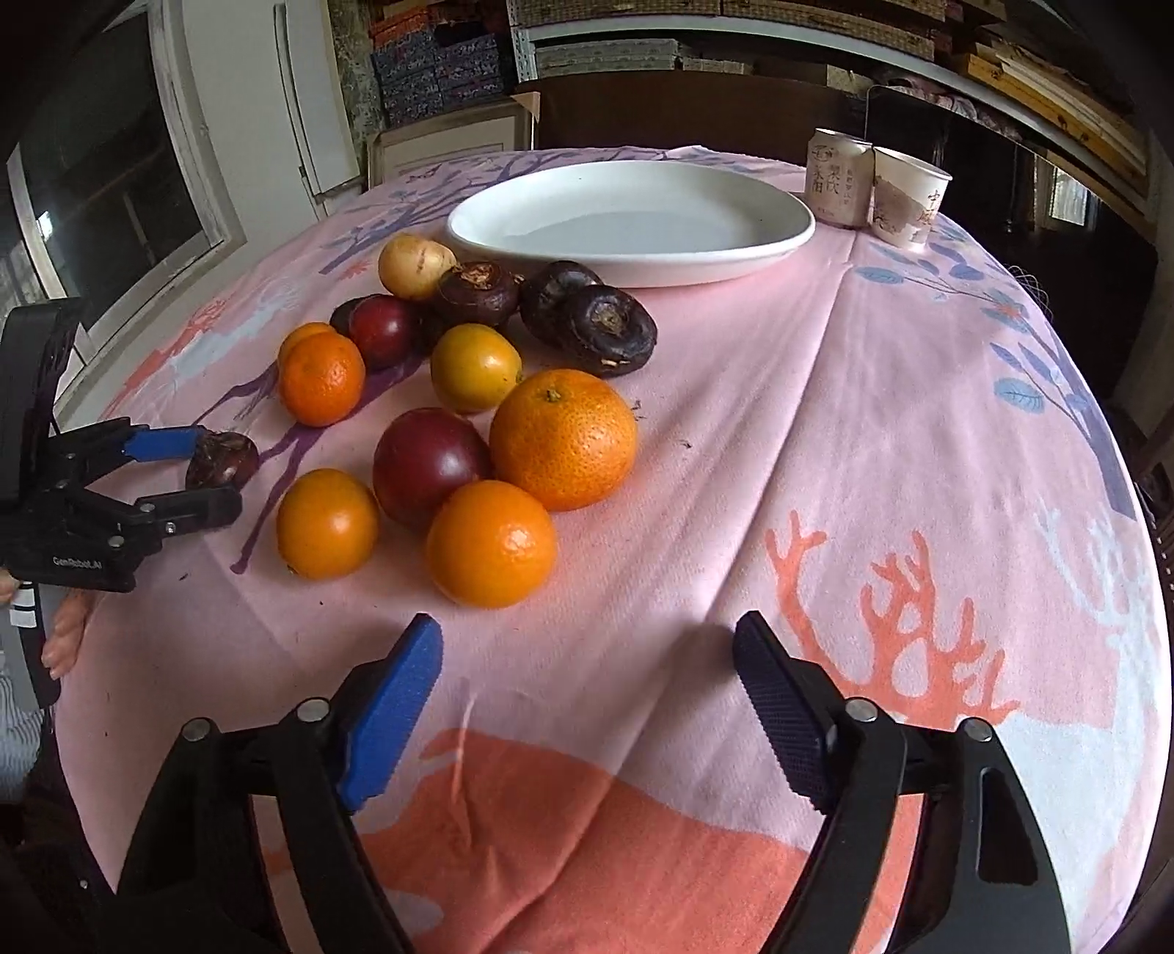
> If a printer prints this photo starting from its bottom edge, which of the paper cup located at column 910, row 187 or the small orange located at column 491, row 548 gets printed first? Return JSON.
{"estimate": "the small orange"}
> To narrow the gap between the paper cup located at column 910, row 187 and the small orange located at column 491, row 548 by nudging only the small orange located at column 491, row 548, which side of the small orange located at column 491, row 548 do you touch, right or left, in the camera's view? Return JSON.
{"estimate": "left"}
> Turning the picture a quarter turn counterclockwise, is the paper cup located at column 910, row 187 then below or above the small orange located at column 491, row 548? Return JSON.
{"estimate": "above"}
